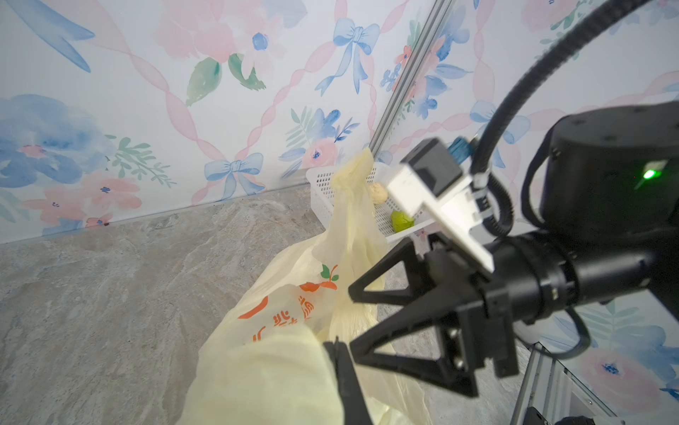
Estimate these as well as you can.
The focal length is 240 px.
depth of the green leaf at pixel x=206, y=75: 42 centimeters
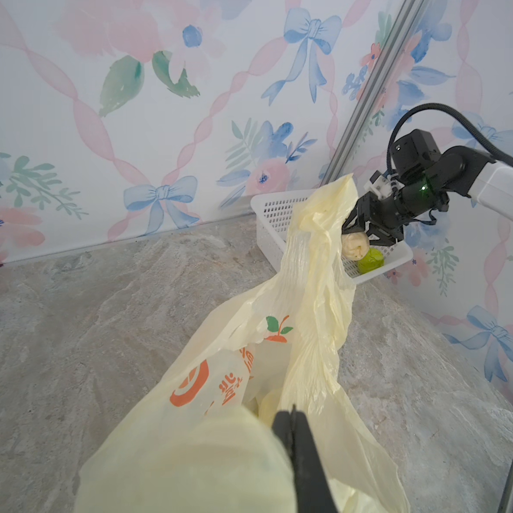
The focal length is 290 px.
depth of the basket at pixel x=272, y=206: 65 centimeters
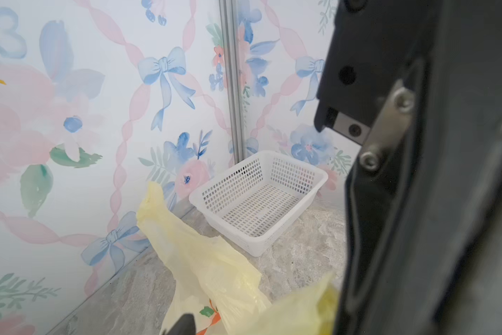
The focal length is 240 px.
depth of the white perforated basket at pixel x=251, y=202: 77 centimeters
